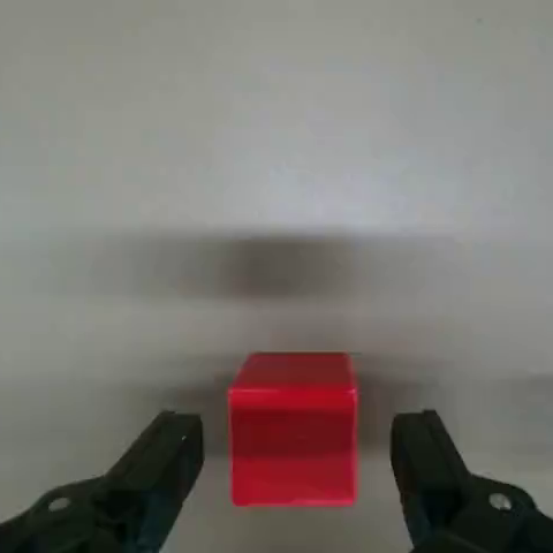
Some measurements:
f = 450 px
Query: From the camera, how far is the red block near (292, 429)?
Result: 17.0 centimeters
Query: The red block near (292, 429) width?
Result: 4.9 centimeters
